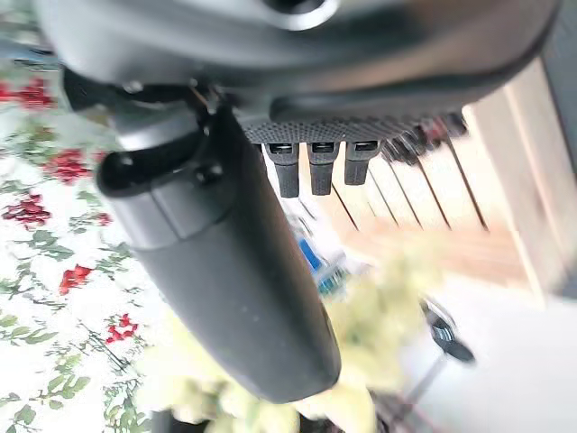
measured depth of the surface at (231,194):
62 millimeters
the surface at (139,103) depth estimate:
54 millimeters
farther object (the surface at (221,201) | the surface at (256,373)):
the surface at (256,373)
camera-to-surface at (406,269) distance:
171 millimeters
depth reading for the surface at (392,103):
59 millimeters
camera-to-surface at (294,286) distance:
86 millimeters
